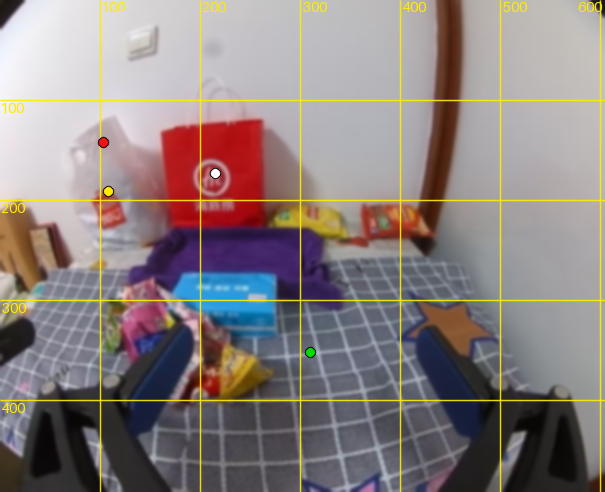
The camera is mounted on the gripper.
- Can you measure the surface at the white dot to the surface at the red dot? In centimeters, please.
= 27.3
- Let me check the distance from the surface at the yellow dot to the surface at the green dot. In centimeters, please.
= 54.0
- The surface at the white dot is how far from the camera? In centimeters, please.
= 53.4
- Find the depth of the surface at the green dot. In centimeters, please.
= 33.7
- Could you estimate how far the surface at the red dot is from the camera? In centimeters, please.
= 40.4
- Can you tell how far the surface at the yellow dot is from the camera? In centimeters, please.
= 46.7
